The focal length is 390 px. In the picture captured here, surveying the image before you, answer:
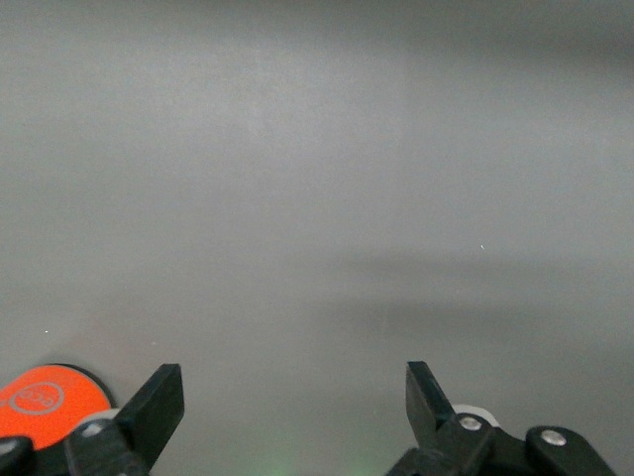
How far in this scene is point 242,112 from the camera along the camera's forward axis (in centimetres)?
55.7

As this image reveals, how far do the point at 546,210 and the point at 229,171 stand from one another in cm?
47.6

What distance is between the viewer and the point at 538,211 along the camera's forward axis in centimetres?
56.8

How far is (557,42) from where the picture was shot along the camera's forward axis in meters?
0.52

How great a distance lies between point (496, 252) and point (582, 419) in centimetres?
33.0

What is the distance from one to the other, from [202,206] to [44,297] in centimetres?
31.7

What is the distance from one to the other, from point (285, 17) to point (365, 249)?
348 mm

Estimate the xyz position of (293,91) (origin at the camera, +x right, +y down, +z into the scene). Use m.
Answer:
(-0.038, -0.215, 0.548)

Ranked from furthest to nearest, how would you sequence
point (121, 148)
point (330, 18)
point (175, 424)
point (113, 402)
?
point (113, 402) → point (121, 148) → point (330, 18) → point (175, 424)

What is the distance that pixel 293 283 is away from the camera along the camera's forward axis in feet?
1.99

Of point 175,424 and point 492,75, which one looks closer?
point 175,424

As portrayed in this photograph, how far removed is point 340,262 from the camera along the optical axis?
59.6 cm

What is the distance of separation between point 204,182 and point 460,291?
0.43 metres

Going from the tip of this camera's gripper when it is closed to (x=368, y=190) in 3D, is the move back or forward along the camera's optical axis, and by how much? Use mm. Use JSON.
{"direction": "forward", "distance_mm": 408}

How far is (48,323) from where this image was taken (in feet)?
2.10

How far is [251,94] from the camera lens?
55.1 centimetres

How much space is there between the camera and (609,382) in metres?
0.62

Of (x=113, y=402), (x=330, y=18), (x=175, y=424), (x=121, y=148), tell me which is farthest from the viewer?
(x=113, y=402)

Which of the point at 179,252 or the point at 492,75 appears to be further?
the point at 179,252

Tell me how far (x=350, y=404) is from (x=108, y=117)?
59.1 cm

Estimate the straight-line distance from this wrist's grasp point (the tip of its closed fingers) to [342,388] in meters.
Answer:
0.51

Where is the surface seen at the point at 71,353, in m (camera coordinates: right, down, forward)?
(-0.424, 0.190, 0.650)

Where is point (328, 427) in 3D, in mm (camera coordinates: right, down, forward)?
(14, 319, 657)

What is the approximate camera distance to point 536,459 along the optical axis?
94 millimetres

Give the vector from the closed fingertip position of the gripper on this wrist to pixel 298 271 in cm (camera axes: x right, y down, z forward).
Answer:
(-2.3, -1.7, 43.8)

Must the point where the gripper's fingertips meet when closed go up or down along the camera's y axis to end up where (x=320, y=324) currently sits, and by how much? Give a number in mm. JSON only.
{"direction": "down", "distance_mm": 70}
